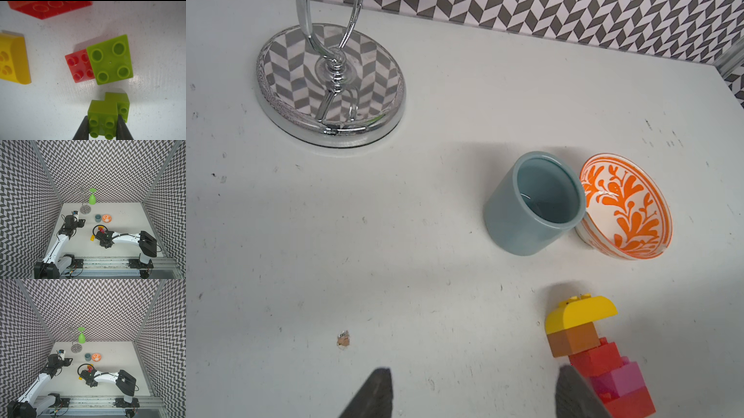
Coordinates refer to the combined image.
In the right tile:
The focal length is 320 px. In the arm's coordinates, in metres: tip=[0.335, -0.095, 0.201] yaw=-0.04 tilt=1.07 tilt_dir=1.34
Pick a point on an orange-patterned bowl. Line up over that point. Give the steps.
Orange-patterned bowl: pixel (624, 209)
Spot straight below the gripper: (379, 398)
Offset right in the picture ≈ 0.259 m
Offset up in the picture ≈ 0.181 m
Picture right, in the arm's axes = (cos(yaw), sin(yaw)) = (cos(-0.04), sin(-0.04)) = (0.999, -0.040)
Picture up, in the arm's axes = (-sin(yaw), cos(yaw)) = (0.040, 0.999)
Move = offset right · picture right + offset up · picture up = 0.259 · (0.999, -0.040) + 0.181 · (0.040, 0.999) = (0.266, 0.170) m
New position = tip + move = (0.335, -0.095) + (0.266, 0.170) = (0.601, 0.075) m
Distance to move = √(0.266² + 0.170²) = 0.316 m
Lined up already (within 0.02 m)? 0.316 ≥ 0.02, so no
